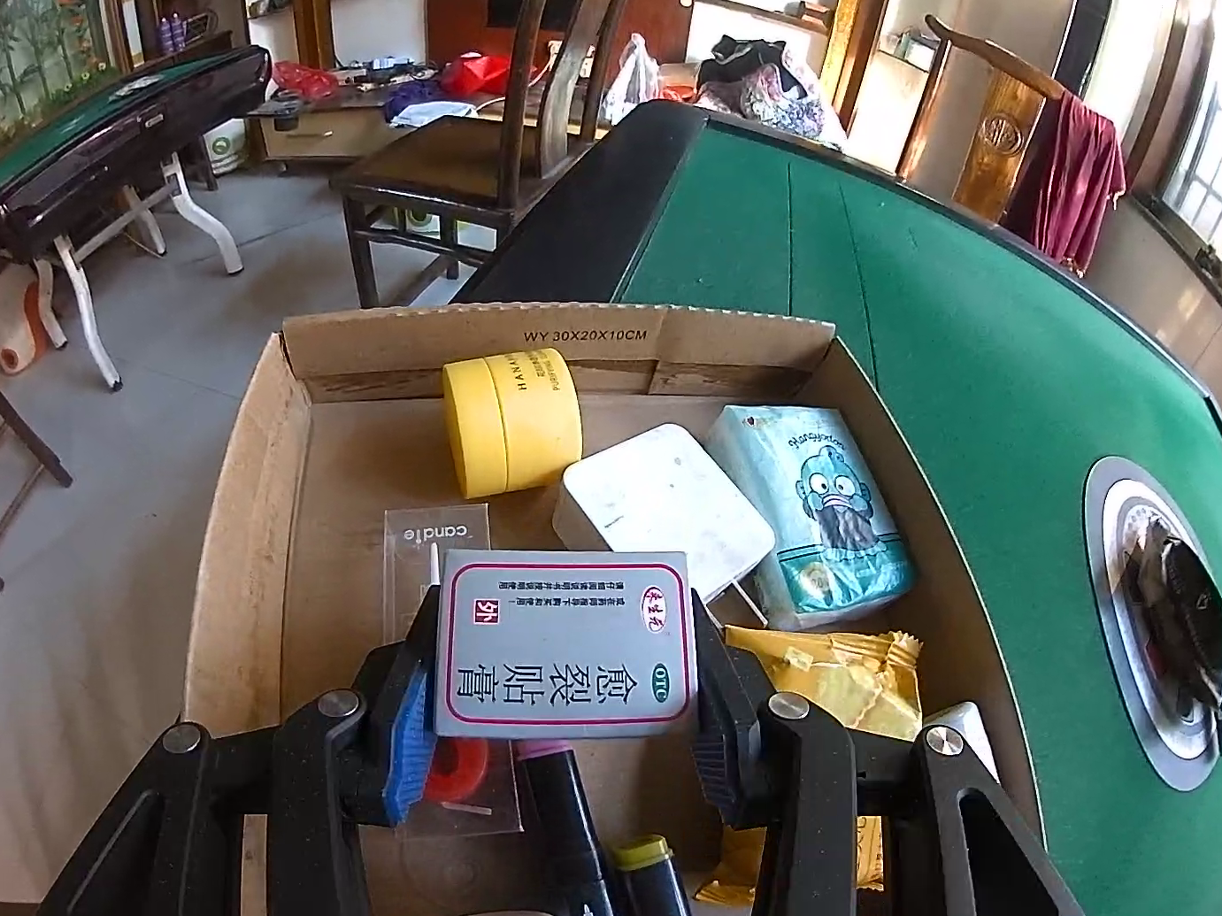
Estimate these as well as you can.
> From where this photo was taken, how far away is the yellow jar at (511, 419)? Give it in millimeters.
139 millimeters
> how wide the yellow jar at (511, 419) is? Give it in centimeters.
3.6 centimeters
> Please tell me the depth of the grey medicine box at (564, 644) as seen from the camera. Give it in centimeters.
8.8 centimeters
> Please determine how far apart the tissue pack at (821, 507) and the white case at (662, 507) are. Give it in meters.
0.054 meters
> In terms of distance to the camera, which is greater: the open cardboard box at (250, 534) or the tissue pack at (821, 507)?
the tissue pack
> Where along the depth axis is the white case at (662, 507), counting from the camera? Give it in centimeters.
14.2 centimeters
